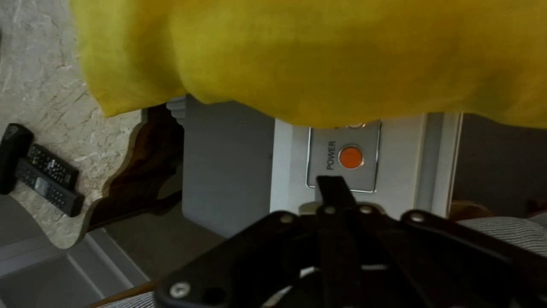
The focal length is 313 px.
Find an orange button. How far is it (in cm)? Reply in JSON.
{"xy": [350, 157], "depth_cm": 21.5}
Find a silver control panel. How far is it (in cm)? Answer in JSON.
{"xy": [367, 175], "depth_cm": 21.6}
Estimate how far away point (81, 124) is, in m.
0.657
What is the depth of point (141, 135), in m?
0.650
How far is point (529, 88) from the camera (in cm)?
12.3
